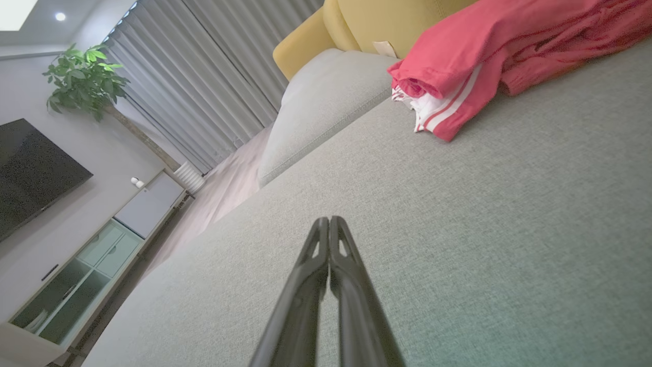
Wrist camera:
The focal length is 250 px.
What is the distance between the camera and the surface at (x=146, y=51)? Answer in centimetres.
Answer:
339.6cm
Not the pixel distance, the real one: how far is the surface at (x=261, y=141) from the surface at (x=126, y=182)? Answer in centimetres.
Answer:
161.0cm
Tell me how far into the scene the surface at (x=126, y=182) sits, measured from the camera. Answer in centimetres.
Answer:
285.8cm
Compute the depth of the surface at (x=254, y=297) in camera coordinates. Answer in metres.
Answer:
0.242m
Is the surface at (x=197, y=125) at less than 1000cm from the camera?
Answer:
Yes
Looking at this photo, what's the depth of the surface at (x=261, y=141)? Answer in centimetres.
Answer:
323.1cm
